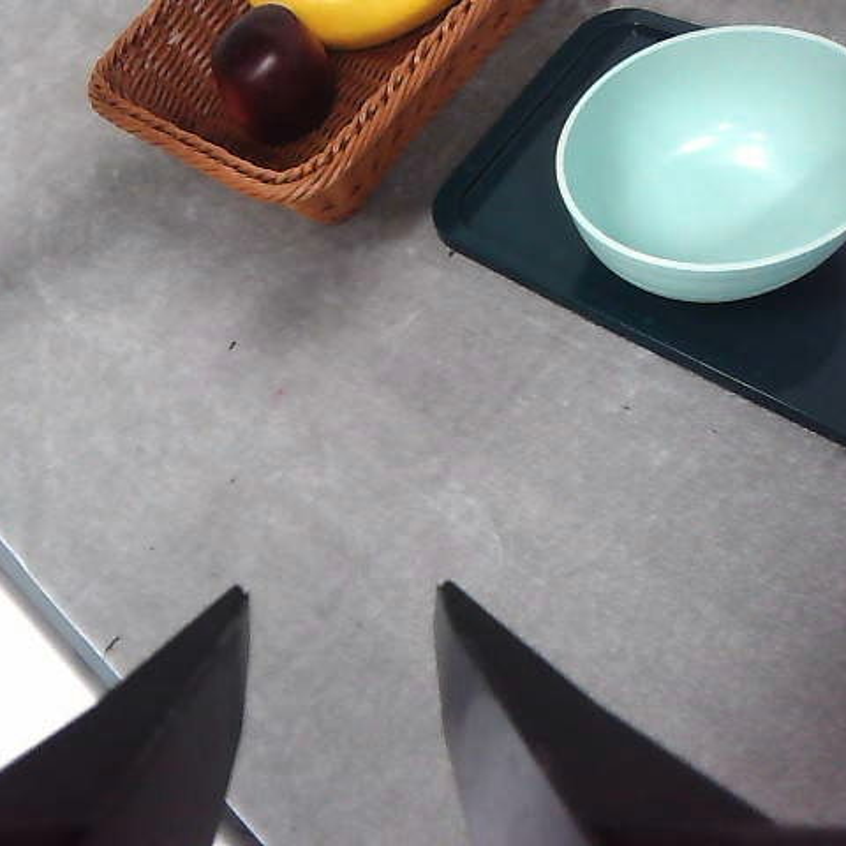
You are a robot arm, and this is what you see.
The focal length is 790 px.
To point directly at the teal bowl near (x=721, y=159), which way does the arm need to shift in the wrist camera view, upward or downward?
Up.
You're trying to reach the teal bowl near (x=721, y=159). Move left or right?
Right.
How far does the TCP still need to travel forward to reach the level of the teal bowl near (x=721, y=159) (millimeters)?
271 mm.
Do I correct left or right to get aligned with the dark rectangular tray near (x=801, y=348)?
Right.
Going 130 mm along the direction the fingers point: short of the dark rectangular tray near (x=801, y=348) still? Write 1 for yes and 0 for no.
1
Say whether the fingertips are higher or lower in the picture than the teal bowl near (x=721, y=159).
Lower.
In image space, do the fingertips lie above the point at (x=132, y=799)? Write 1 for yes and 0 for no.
1.
